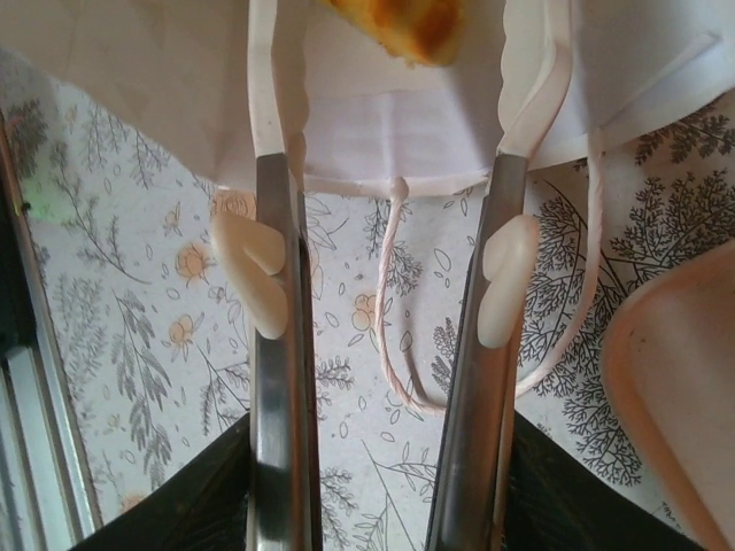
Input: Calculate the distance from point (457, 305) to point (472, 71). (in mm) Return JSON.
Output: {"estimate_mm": 96}
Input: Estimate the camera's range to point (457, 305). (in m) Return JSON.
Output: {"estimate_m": 0.186}
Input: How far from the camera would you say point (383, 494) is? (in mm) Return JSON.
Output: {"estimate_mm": 190}
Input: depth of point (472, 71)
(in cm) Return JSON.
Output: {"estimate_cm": 18.2}
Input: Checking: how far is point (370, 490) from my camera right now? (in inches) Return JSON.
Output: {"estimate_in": 7.6}
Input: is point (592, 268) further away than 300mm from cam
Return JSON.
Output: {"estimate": false}
